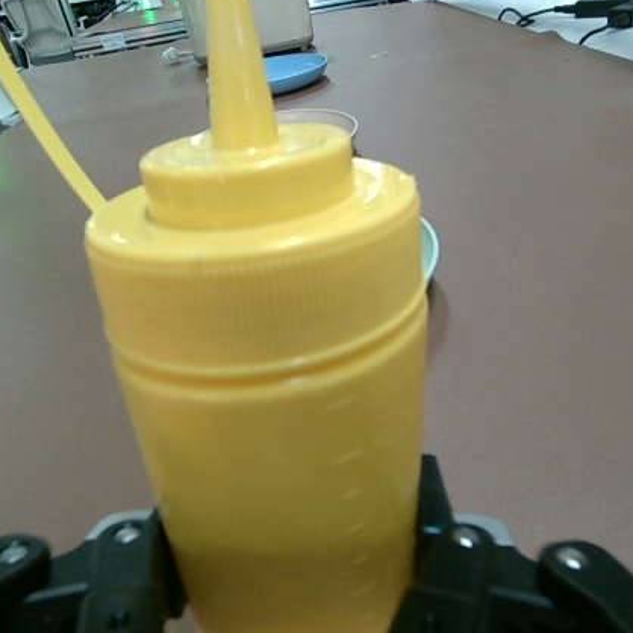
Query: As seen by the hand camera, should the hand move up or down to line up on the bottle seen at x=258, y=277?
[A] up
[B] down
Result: A
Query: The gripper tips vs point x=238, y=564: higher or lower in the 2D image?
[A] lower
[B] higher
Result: B
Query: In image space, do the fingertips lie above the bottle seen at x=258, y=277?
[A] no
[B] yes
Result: A
